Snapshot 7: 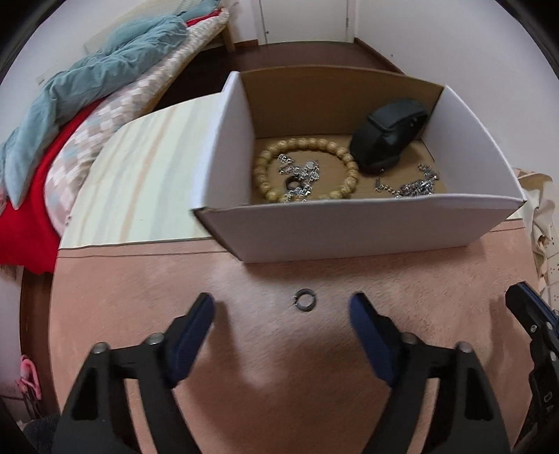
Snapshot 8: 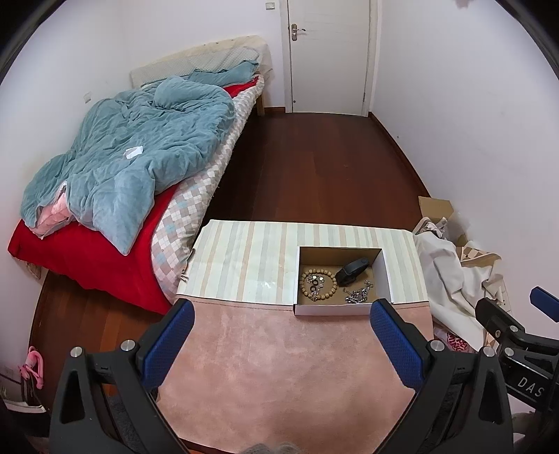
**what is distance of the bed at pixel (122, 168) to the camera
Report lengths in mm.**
506

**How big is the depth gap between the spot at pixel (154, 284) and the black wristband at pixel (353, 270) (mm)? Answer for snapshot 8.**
105

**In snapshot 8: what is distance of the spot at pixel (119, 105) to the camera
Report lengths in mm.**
1218

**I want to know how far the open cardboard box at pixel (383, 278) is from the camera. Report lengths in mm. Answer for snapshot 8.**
386

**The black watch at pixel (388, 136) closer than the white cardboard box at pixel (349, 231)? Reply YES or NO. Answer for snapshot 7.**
NO

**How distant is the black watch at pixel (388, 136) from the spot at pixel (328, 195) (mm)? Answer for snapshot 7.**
63

